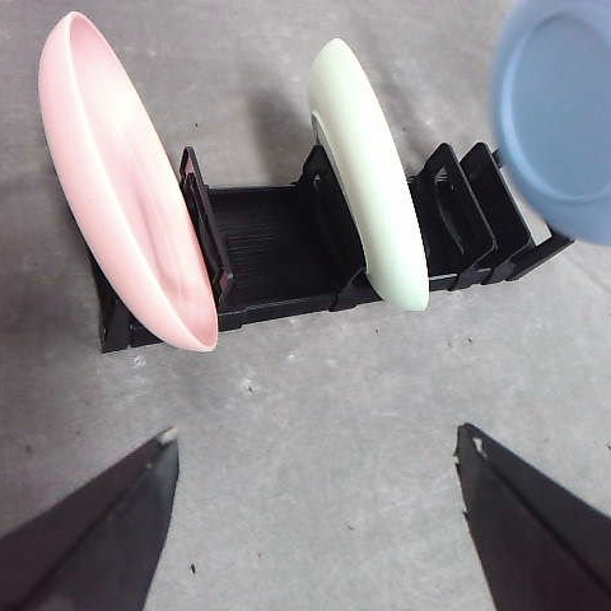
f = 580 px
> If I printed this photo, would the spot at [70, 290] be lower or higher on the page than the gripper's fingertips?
The spot at [70, 290] is higher in the photo.
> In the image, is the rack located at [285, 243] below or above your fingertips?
The rack located at [285, 243] appears above the fingertips in the image.
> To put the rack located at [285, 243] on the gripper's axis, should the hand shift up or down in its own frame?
It's down in the gripper's frame.
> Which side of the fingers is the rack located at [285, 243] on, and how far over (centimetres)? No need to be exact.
From here, 3 centimetres left.
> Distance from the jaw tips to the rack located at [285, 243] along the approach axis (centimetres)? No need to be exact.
37 centimetres from the fingertips.
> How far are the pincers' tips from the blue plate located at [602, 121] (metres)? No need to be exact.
Distance is 0.34 metres.
